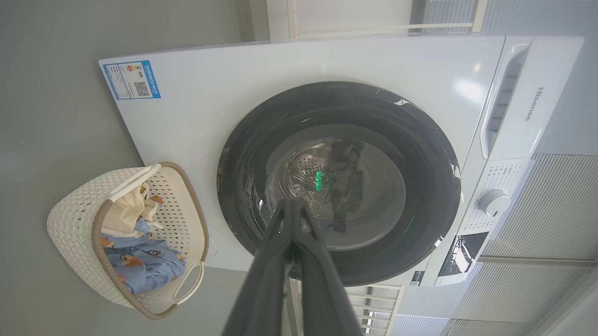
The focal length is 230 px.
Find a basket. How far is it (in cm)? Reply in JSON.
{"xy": [74, 214], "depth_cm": 34.0}
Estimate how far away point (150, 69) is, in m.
0.406
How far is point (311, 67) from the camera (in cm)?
36.7
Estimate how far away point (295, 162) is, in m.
0.494
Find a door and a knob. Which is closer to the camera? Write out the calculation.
Door: at (341, 107), depth ~ 36.5 cm
Knob: at (494, 203), depth ~ 42.3 cm
Comparison: 36.5 < 42.3
Closer to the camera: door
